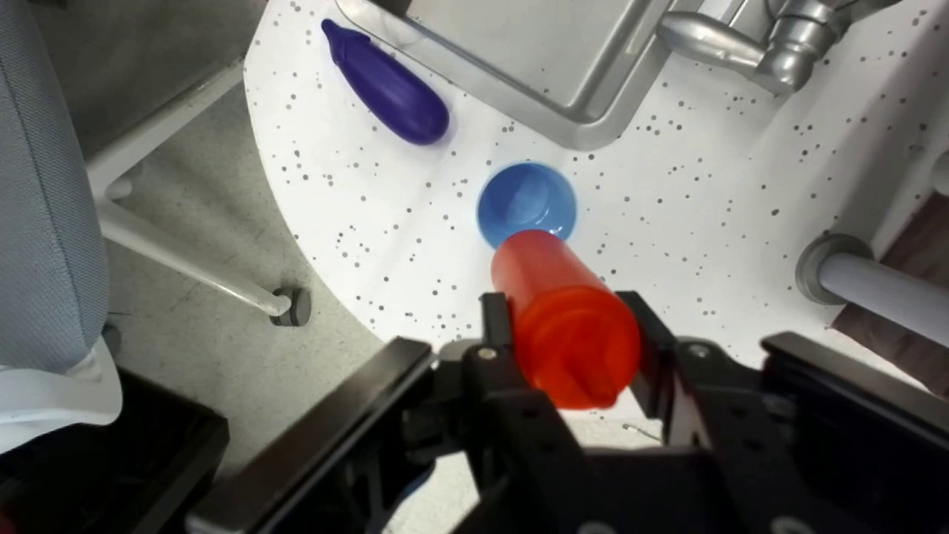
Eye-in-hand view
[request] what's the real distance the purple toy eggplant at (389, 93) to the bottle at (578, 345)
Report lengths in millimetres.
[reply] 196 mm
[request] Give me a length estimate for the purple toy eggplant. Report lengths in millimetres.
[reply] 78 mm
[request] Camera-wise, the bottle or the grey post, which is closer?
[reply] the bottle
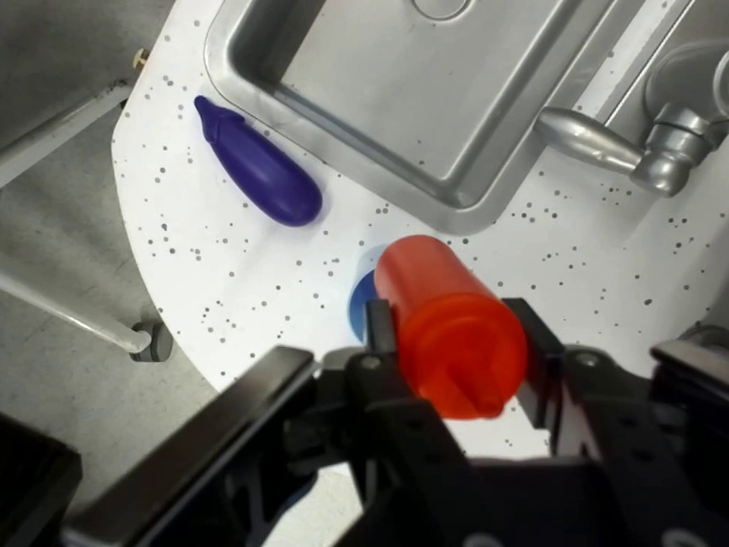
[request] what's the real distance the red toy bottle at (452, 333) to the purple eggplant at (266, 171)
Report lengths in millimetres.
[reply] 175 mm
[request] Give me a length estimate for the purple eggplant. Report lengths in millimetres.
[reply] 79 mm
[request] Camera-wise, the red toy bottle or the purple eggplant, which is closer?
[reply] the red toy bottle
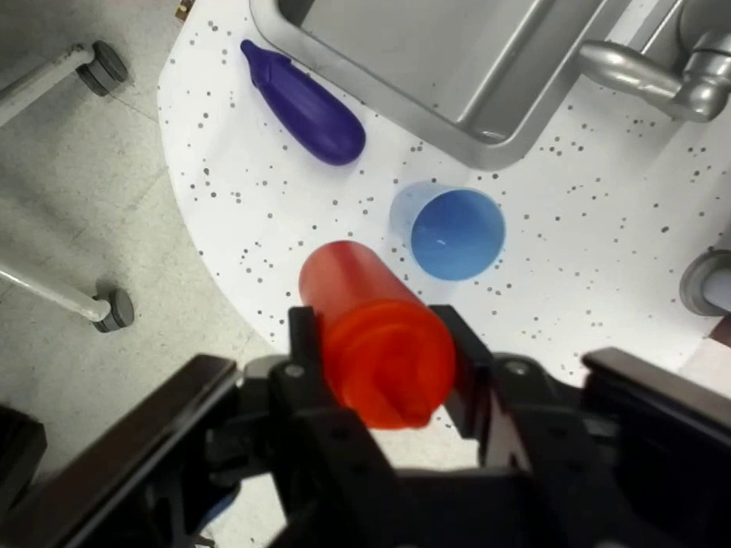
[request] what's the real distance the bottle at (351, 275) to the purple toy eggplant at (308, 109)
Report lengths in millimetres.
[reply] 163 mm
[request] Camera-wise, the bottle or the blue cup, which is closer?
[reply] the bottle
